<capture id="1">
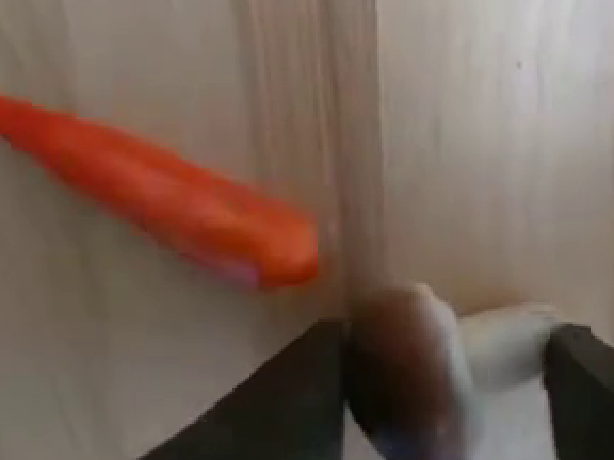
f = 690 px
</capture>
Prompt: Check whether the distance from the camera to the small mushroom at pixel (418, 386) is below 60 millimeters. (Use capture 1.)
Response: no

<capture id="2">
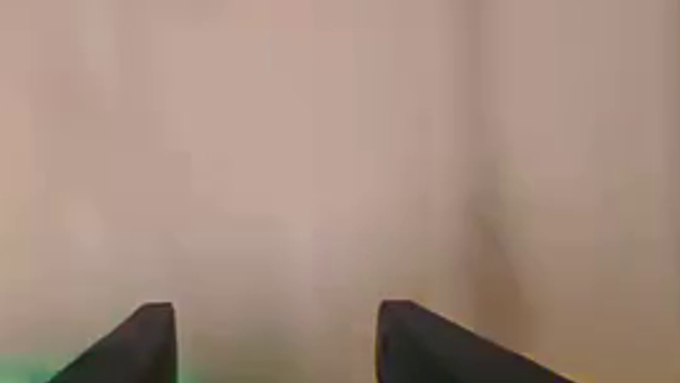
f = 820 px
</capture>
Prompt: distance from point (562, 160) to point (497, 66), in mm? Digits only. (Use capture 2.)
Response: 27

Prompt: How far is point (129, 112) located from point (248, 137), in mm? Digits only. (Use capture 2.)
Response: 34

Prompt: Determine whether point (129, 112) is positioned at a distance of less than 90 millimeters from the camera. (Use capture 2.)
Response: no

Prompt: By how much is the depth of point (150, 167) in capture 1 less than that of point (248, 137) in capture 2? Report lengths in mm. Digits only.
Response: 107

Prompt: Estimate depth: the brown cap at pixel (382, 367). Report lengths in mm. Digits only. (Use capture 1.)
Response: 99

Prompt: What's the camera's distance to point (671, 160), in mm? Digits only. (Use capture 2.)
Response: 201

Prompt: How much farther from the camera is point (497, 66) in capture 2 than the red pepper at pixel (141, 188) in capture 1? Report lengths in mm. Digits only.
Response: 104

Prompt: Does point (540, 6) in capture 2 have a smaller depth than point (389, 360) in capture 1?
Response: no

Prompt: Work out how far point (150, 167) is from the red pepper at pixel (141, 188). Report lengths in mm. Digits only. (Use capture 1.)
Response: 4

